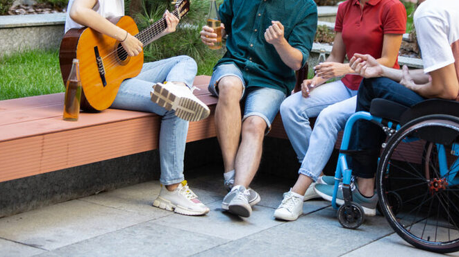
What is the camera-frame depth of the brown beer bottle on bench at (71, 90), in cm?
378.7
